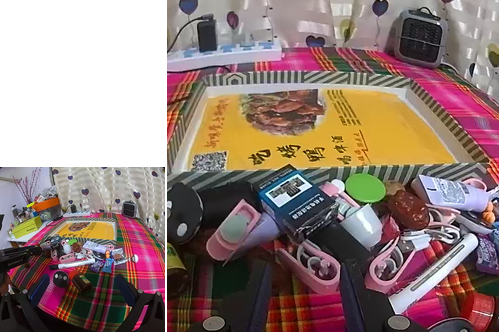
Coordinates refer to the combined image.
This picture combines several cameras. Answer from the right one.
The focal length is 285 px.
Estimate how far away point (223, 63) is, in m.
0.515
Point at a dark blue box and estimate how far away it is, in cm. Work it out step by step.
Pixel: (296, 206)
Edge pixels: (275, 220), (315, 184)
Span in pixels = √((315 - 275)² + (220 - 184)²) = 54 px
Actual span ≈ 3.8 cm
Depth = focal length × actual span / span in pixels = 285 × 3.8 / 54 = 20.1 cm
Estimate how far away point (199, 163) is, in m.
0.279
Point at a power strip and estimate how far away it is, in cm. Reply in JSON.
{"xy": [222, 55], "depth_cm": 50.6}
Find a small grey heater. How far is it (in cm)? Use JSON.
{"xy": [421, 34], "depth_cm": 53.4}
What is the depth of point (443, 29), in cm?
50.8
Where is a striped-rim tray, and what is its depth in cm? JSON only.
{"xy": [305, 79], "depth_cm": 40.2}
